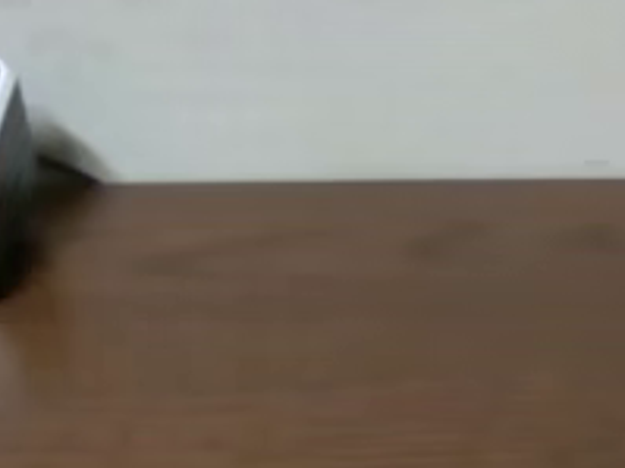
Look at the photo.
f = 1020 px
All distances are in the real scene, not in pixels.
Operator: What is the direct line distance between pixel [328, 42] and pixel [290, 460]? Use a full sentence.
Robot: The segment joining pixel [328, 42] and pixel [290, 460] has a length of 272 mm.
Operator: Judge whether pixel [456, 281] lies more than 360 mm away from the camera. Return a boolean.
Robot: true
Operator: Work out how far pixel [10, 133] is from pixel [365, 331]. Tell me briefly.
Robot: The estimated distance from pixel [365, 331] to pixel [10, 133] is 208 mm.
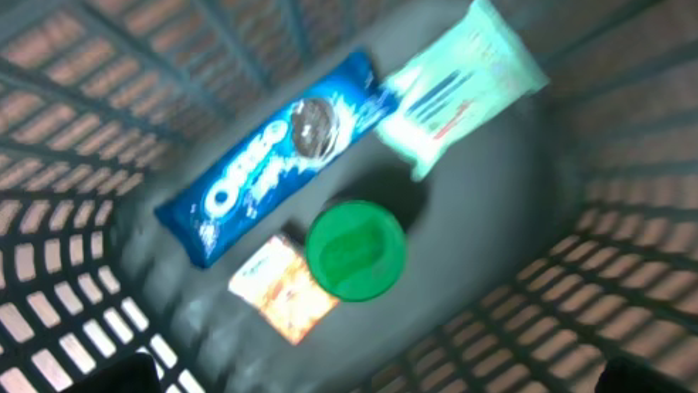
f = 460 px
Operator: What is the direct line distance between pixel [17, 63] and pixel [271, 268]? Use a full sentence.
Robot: The segment joining pixel [17, 63] and pixel [271, 268] has a length of 219 mm.
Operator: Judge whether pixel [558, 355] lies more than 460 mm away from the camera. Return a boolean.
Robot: false
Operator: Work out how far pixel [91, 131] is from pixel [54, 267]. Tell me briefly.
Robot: The estimated distance from pixel [54, 267] to pixel [91, 131] is 113 mm.
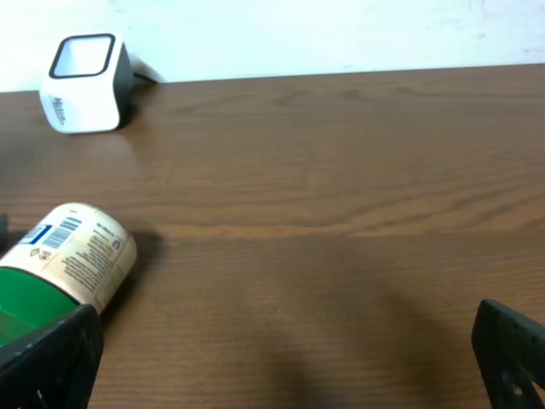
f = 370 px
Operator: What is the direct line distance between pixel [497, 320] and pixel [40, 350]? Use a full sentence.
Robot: The segment joining pixel [497, 320] and pixel [40, 350] has a length of 99 mm.
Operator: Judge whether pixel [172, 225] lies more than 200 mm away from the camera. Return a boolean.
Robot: true
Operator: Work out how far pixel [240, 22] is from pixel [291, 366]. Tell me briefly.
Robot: The estimated distance from pixel [291, 366] to pixel [240, 22] is 454 mm.
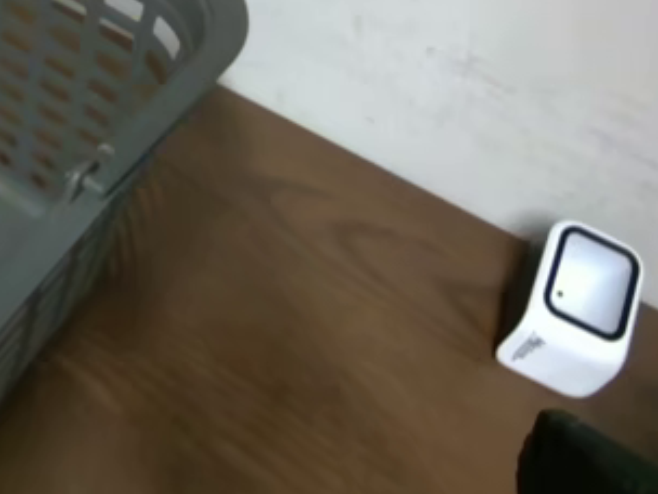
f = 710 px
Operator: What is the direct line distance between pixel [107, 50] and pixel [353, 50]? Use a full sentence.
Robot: The segment joining pixel [107, 50] and pixel [353, 50] has a length of 296 mm.
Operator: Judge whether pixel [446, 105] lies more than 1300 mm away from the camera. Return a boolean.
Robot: false
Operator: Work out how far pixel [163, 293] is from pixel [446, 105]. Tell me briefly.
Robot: The estimated distance from pixel [446, 105] to pixel [163, 293] is 304 mm.
